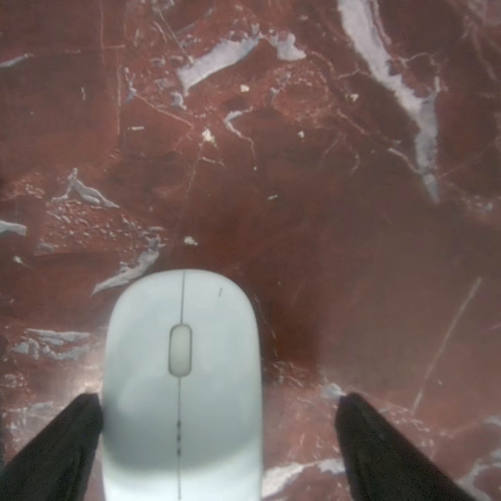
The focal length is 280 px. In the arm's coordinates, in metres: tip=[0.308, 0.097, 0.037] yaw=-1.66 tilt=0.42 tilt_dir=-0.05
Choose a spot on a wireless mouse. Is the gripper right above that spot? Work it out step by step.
Wireless mouse: at (182, 368)
Where the gripper would land: (218, 407)
Error right in the picture: about -0.012 m
Error up in the picture: about 0.013 m
Picture right, in the arm's axes = (cos(yaw), sin(yaw)) = (cos(-1.66), sin(-1.66)) = (-0.089, -0.996)
Picture up, in the arm's axes = (-sin(yaw), cos(yaw)) = (0.996, -0.089)
Move = error right * picture right + error up * picture up = -0.012 * (-0.089, -0.996) + 0.013 * (0.996, -0.089) = (0.014, 0.011) m
Target = tip + move = (0.308, 0.097) + (0.014, 0.011) = (0.322, 0.108) m
Length of the move = sqrt(0.014^2 + 0.011^2) = 0.018 m
Lined up (within 0.02 m)? 0.018 < 0.02, so yes
